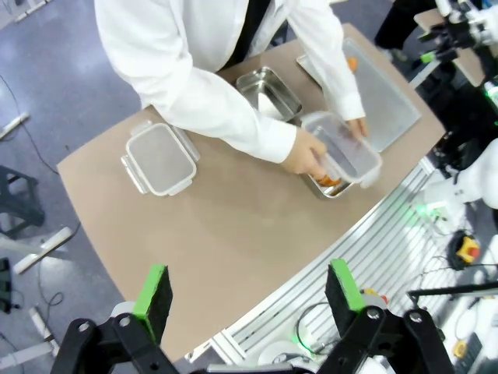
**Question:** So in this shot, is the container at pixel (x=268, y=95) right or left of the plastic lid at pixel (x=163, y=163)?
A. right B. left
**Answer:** A. right

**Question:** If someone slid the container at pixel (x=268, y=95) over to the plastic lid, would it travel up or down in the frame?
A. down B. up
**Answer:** A. down

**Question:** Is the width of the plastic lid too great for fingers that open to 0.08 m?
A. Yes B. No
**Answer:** A. Yes

